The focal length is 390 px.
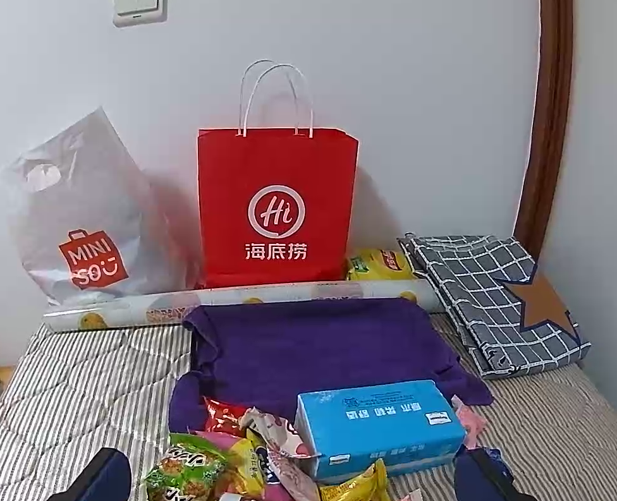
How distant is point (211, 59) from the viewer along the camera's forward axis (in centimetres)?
58.3

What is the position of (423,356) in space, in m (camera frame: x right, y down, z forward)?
(0.160, 0.141, 0.503)

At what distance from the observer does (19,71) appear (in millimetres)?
494

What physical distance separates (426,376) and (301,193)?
31.3cm

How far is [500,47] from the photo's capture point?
658 mm

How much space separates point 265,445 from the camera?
309 mm

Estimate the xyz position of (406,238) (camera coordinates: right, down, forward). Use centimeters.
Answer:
(18.8, -2.8, 74.1)

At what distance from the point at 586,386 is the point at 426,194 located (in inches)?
18.45

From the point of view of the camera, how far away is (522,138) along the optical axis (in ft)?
2.45

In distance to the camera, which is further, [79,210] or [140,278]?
[140,278]

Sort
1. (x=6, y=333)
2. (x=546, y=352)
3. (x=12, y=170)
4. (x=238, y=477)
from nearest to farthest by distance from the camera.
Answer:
(x=238, y=477)
(x=12, y=170)
(x=546, y=352)
(x=6, y=333)

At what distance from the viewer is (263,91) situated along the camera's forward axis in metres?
0.62

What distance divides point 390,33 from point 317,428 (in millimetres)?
652

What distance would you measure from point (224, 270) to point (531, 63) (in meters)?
0.78

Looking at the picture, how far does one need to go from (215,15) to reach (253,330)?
522 millimetres

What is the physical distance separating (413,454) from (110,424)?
1.093 feet

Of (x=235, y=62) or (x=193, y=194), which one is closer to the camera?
(x=235, y=62)

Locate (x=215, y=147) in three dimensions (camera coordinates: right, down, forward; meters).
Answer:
(-0.128, -0.150, 0.526)

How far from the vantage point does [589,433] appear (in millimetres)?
390

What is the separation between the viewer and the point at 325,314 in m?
0.58

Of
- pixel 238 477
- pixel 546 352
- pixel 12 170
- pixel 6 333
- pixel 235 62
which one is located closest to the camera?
pixel 238 477

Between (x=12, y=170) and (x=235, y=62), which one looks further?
(x=235, y=62)

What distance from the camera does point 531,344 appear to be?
0.54m
